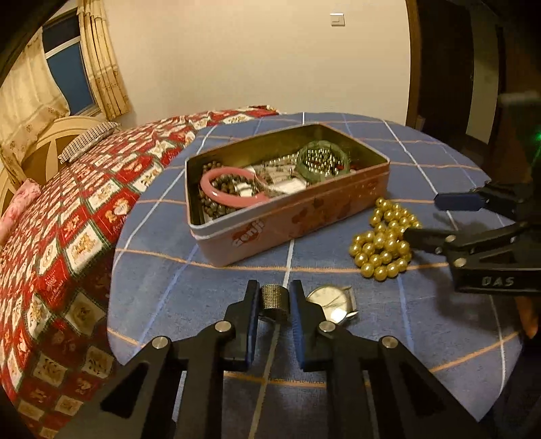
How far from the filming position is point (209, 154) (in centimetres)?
25.2

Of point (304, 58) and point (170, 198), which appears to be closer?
point (170, 198)

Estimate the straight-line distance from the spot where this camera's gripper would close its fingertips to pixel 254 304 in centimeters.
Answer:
3.4

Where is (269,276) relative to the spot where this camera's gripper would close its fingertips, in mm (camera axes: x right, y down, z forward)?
(-2, 0, 33)

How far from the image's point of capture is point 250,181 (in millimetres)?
243

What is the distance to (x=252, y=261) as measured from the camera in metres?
0.177

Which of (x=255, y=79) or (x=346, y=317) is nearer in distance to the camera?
(x=346, y=317)

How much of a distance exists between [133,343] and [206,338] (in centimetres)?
10.2

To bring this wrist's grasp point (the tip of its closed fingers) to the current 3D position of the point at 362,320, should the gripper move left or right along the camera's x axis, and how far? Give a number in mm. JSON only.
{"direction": "right", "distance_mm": 62}

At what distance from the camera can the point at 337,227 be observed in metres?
0.190

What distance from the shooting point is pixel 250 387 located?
96 millimetres

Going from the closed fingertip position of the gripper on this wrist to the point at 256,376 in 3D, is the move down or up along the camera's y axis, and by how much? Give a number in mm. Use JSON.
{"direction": "down", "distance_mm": 50}

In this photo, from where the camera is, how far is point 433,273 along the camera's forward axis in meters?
0.137

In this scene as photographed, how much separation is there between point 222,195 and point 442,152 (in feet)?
1.257

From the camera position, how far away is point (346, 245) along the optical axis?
0.174 meters

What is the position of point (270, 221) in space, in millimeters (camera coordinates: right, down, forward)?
(-2, -9, 164)

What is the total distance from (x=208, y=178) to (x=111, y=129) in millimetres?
1868

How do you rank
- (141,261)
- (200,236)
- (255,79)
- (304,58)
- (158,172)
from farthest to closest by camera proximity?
(255,79)
(304,58)
(158,172)
(141,261)
(200,236)

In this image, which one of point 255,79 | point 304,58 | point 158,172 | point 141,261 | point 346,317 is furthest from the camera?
point 255,79

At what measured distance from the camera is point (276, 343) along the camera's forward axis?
120mm

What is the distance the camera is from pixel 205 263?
0.178m

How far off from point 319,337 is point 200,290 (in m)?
0.111

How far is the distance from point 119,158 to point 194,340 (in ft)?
2.364

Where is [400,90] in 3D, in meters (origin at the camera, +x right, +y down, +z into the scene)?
(0.780, -0.871, 0.865)

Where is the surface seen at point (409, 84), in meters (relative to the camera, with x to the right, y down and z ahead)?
(0.822, -0.893, 0.800)

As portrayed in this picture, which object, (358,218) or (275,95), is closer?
(358,218)

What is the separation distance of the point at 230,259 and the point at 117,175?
0.393 m
